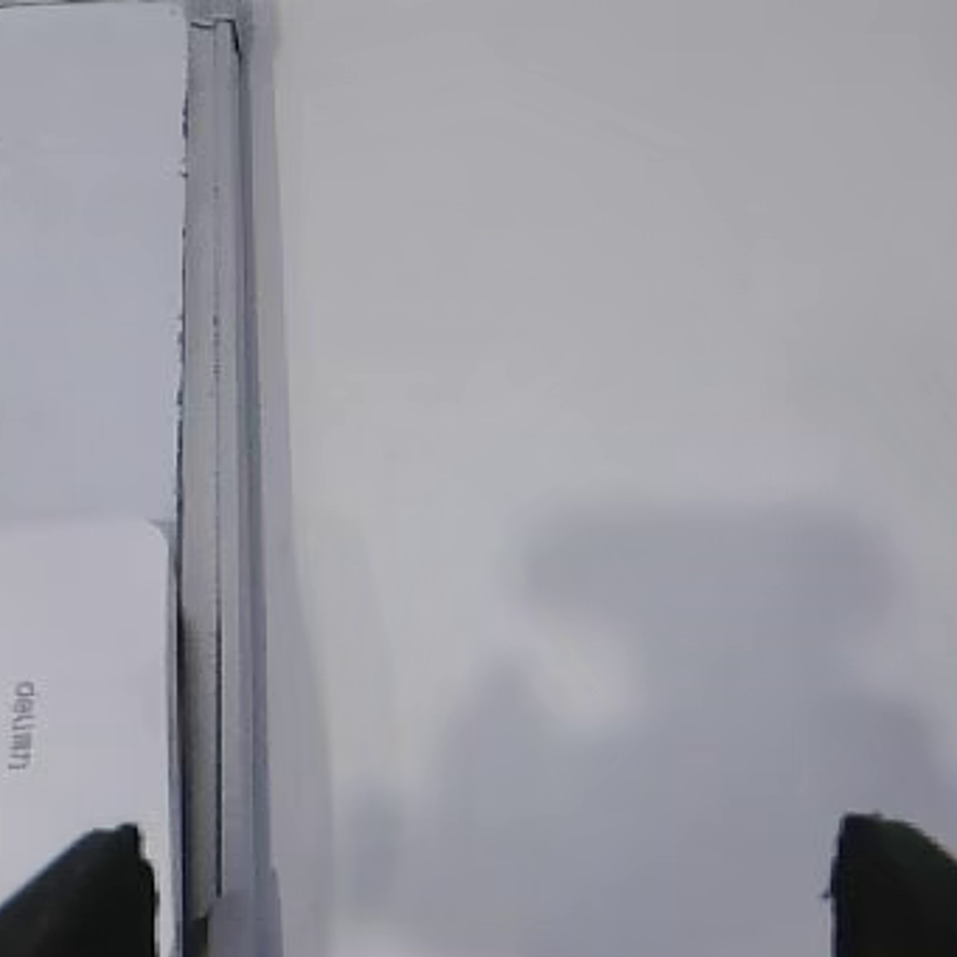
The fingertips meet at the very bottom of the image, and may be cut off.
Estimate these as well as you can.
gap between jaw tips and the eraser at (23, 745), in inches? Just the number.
8.4
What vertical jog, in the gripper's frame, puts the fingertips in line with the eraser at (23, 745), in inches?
3.1 down
